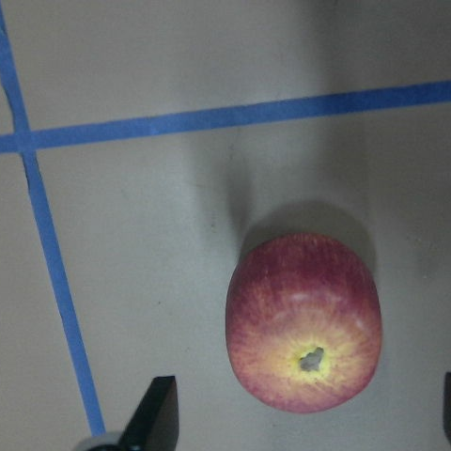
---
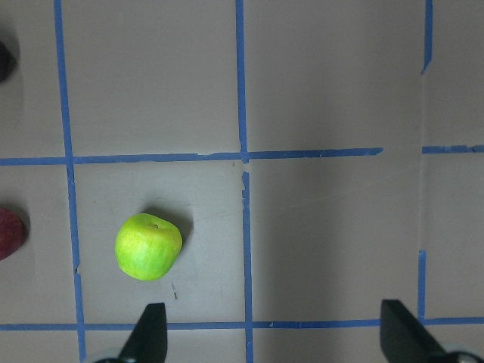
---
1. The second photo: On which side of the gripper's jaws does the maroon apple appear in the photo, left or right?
left
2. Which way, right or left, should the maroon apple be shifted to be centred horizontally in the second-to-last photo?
left
